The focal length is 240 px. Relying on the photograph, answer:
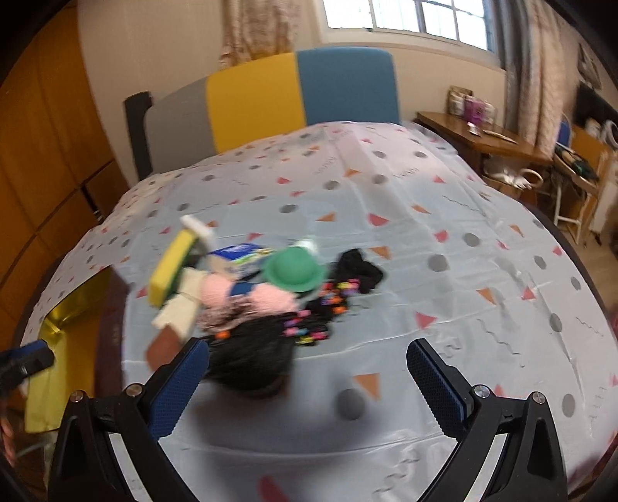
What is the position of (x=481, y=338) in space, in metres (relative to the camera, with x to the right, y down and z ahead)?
(0.197, 0.078, 0.207)

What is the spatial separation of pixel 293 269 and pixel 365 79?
860 mm

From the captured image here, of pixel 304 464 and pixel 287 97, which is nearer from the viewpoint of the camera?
pixel 304 464

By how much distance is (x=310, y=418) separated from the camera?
18.9cm

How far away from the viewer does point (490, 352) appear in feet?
0.633

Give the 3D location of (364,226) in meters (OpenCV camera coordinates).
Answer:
(0.089, -0.068, 0.360)

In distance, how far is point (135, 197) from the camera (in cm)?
68.4

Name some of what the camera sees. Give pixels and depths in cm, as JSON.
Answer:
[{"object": "wooden desk", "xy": [483, 139], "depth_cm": 59.9}]

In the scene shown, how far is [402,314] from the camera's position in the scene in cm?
24.9

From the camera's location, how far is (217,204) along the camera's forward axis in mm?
510

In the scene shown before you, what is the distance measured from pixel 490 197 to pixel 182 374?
0.559m

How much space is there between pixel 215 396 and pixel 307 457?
113 millimetres

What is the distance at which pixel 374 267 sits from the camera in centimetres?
28.0

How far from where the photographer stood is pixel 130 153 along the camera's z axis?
42.80 inches

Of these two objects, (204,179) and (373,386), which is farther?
(204,179)

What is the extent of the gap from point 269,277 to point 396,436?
218 mm

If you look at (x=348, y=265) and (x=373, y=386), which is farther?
(x=348, y=265)

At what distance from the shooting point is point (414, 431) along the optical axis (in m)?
0.161
